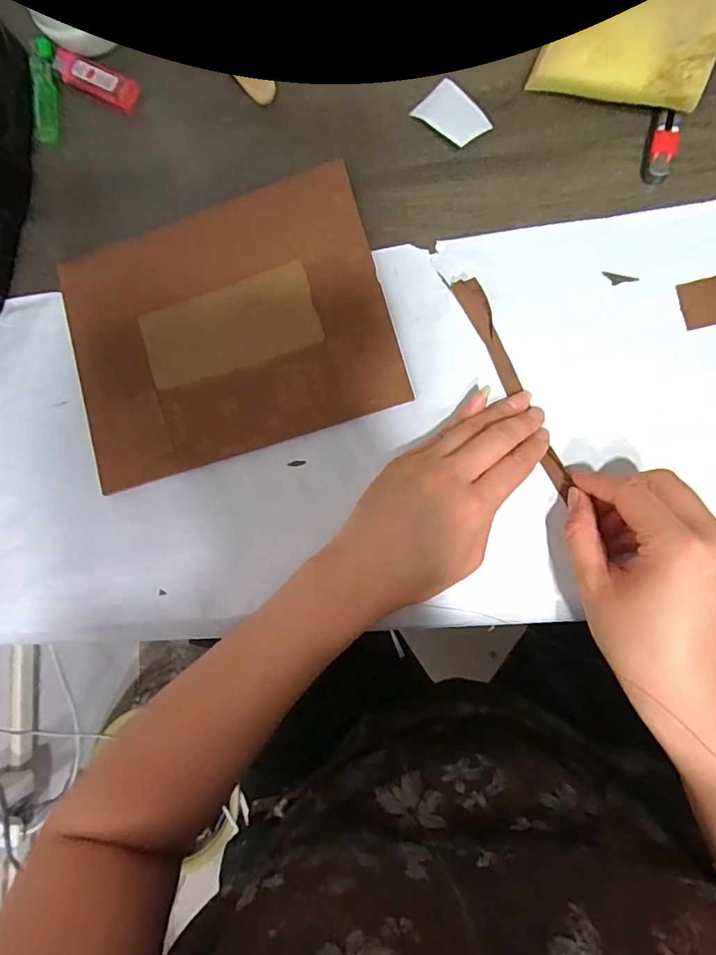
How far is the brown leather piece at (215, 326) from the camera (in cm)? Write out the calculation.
Opposite edges: (77, 373), (380, 282)
Physical size ≈ 23.0 cm
Size in pixels = sqrt((380 - 77)^2 + (373 - 282)^2) = 316 px
Focal length ≈ 490 px
Depth = focal length * physical size / size in pixels = 490 * 23.0 / 316 = 35.7 cm
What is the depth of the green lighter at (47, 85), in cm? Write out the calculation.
Opposite edges: (42, 35), (49, 146)
Physical size ≈ 8.9 cm
Size in pixels = sqrt((49 - 42)^2 + (146 - 35)^2) = 111 px
Depth = focal length * physical size / size in pixels = 490 * 8.9 / 111 = 39.3 cm
